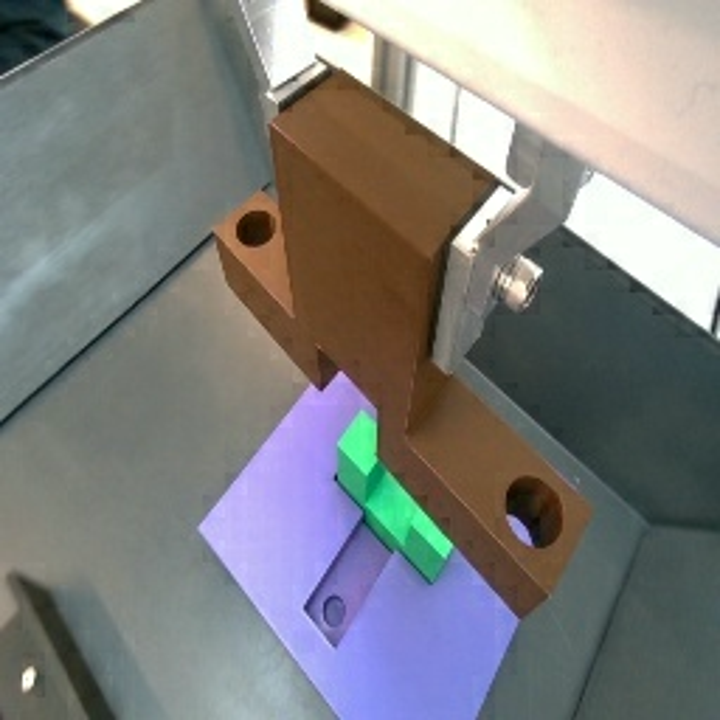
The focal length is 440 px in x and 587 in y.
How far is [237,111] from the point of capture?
0.563 meters

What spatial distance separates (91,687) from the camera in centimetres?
34.3

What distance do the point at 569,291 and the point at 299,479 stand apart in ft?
0.894

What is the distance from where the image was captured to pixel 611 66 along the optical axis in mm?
59

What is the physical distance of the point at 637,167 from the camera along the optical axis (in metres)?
0.062

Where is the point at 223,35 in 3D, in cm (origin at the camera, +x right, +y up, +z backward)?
(-16.0, 30.4, -54.3)

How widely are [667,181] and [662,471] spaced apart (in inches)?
16.48

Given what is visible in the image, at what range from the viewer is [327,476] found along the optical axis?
0.381 meters

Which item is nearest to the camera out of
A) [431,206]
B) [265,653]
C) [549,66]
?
[549,66]

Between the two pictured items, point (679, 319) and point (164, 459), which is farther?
point (164, 459)

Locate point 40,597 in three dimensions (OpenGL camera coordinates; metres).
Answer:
(-0.262, -0.150, -0.366)

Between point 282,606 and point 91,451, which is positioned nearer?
point 282,606

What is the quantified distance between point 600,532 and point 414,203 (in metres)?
0.409

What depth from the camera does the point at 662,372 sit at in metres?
0.362

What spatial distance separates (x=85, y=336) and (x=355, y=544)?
349 millimetres

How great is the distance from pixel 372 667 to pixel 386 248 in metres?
0.282

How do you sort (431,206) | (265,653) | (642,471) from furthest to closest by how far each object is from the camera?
(642,471), (265,653), (431,206)

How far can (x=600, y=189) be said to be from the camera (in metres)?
0.404

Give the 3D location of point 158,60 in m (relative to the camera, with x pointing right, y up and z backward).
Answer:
(-0.224, 0.261, -0.505)

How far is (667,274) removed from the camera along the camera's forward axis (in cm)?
39.7

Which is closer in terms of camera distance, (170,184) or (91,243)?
(91,243)

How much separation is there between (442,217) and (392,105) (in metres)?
0.038

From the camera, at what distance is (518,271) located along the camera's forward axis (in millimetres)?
108
